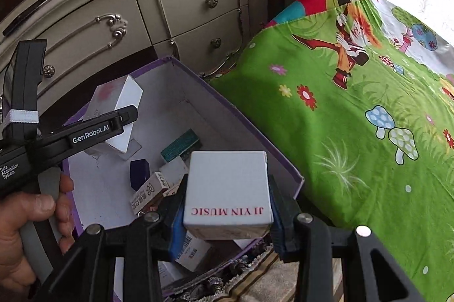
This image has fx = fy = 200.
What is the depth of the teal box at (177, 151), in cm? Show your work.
Actual size ≈ 6.6 cm
Edges: (165, 161), (197, 136)
Size in pixels = √((197 − 165)² + (161 − 136)²) = 41 px
Depth = focal length × actual size / size in pixels = 200 × 6.6 / 41 = 32.2 cm
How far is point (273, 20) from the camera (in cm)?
27.6
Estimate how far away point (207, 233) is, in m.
0.086
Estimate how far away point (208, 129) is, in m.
0.365
